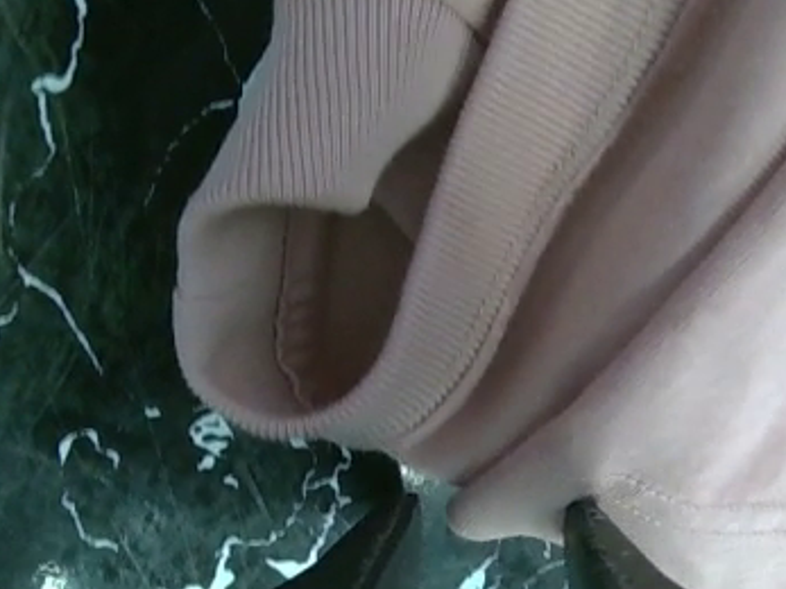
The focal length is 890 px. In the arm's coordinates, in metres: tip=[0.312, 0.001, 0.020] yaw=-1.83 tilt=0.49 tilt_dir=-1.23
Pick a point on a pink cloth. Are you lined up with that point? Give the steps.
Pink cloth: at (759, 207)
Where the gripper would land: (492, 528)
Offset right in the image ~ 0.029 m
Offset up in the image ~ 0.059 m
Image right, in the arm's axes = (cos(yaw), sin(yaw)) = (cos(-1.83), sin(-1.83)) = (-0.256, -0.967)
Image up, in the arm's axes = (-sin(yaw), cos(yaw)) = (0.967, -0.256)
Move = offset right * image right + offset up * image up = 0.029 * (-0.256, -0.967) + 0.059 * (0.967, -0.256) = (0.050, -0.043) m
Goal = tip + move = (0.312, 0.001) + (0.050, -0.043) = (0.362, -0.042) m
Length of the move = sqrt(0.050**2 + (-0.043)**2) = 0.066 m
Lined up (within 0.02 m)? 0.066 >= 0.02, so no
